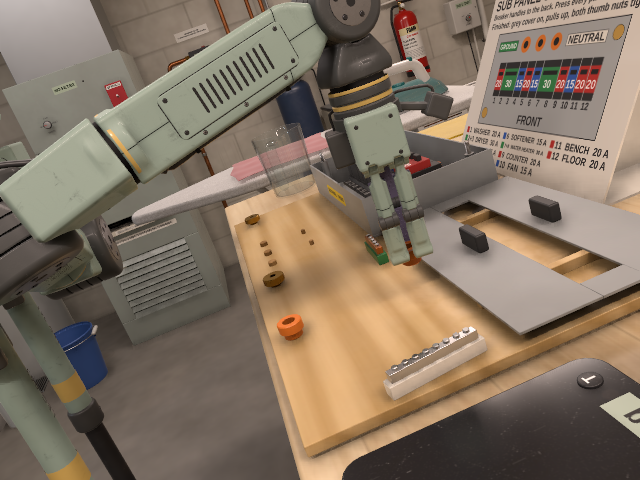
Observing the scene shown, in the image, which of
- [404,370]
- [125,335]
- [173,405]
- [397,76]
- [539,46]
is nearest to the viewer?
[404,370]

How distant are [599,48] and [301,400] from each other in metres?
0.603

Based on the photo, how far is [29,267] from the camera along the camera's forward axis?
451 millimetres

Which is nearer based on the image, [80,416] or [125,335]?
[80,416]

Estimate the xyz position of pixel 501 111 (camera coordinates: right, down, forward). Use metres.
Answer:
(0.311, -0.220, 0.963)

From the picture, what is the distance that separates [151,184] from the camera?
111.47 inches

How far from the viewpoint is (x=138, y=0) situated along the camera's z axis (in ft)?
10.565

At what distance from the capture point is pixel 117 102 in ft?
8.856

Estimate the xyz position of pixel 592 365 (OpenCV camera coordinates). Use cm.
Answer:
(20.7, 9.5, 42.7)

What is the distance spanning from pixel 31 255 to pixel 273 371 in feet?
0.898

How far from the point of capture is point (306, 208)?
1.105 metres

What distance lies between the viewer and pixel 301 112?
3.321 m

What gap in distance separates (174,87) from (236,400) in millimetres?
1914

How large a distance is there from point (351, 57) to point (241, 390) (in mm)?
1939

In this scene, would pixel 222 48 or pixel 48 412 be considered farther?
pixel 48 412

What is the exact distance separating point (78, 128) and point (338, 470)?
1.109 ft

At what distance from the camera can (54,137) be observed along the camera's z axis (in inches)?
105.84

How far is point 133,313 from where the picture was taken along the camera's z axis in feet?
9.831

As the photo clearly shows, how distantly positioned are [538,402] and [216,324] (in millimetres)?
2650

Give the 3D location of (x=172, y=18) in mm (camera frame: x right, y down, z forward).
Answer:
(-861, -1292, 3283)

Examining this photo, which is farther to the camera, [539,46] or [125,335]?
[125,335]

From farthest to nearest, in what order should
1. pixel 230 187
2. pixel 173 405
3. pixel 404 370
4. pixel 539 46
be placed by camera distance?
pixel 173 405
pixel 230 187
pixel 539 46
pixel 404 370

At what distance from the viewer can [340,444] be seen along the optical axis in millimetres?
467
